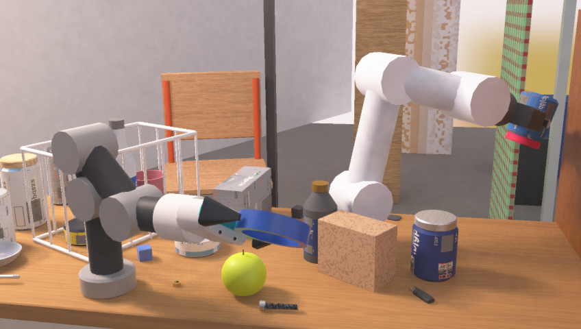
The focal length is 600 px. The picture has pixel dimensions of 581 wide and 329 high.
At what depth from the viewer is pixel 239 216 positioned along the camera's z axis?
735mm

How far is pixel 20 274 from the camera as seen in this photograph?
3.432 feet

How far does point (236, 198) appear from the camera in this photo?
3.830ft

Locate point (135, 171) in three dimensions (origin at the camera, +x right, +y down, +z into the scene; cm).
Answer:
(-31.6, 1.5, 121.9)

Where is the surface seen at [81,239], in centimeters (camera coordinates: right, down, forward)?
(-40.4, 14.5, 115.5)

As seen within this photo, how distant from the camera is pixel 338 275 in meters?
1.012

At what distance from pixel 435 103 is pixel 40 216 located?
0.833 meters

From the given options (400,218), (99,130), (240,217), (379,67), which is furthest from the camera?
(400,218)

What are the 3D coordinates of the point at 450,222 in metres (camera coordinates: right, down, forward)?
(0.261, 0.094, 0.976)

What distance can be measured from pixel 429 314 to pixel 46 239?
30.05 inches

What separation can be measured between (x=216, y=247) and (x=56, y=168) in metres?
0.490

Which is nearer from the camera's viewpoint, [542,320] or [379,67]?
[542,320]

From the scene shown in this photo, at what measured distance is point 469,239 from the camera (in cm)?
117.5

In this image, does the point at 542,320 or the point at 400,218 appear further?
the point at 400,218

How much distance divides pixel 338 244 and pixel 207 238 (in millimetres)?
259

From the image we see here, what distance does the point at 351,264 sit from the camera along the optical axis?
0.987 meters

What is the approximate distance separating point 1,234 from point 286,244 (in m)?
0.637

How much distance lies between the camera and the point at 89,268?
3.234ft

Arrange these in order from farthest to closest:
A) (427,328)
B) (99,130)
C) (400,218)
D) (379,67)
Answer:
1. (400,218)
2. (379,67)
3. (99,130)
4. (427,328)

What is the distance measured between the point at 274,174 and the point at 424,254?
1784 mm

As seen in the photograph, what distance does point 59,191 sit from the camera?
1383 mm

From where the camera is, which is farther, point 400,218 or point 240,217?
point 400,218

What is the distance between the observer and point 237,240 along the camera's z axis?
2.685ft
